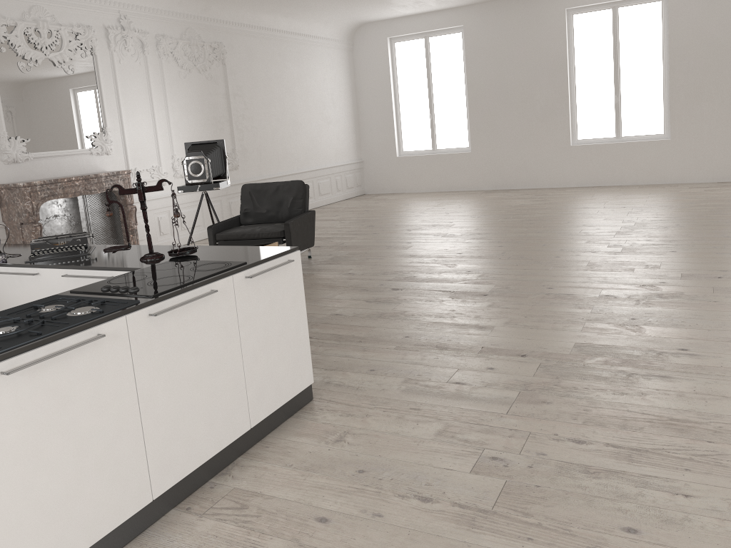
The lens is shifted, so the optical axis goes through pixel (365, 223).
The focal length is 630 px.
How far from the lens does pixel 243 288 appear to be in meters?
3.02

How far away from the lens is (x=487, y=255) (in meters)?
6.99

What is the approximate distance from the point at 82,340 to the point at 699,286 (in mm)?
4690

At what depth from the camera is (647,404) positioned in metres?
3.17

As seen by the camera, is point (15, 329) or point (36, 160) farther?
point (36, 160)

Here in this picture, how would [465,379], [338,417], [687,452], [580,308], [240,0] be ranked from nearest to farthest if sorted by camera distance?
[687,452] < [338,417] < [465,379] < [580,308] < [240,0]

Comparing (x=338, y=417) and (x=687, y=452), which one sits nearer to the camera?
(x=687, y=452)

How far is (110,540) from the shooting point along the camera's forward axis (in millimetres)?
2344

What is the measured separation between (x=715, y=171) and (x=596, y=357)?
922 centimetres

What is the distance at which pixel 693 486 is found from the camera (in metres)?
2.46

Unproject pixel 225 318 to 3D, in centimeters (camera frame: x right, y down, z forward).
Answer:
(-64, 44, 291)

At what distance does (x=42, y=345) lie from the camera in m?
2.11

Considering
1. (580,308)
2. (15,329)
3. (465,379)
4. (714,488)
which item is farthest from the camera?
(580,308)

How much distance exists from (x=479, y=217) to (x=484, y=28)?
5043 millimetres

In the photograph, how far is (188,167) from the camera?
745cm

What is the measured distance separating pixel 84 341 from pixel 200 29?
8.61 metres

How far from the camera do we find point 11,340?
2135mm

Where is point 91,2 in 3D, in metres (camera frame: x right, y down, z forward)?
(-3.52, -2.85, 8.12)

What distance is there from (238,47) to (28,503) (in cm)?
962

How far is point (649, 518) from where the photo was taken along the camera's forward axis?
7.53ft

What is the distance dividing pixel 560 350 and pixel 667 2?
985cm

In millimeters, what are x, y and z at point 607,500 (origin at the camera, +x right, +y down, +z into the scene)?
(930, 1064, 2423)

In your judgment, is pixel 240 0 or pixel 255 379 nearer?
pixel 255 379
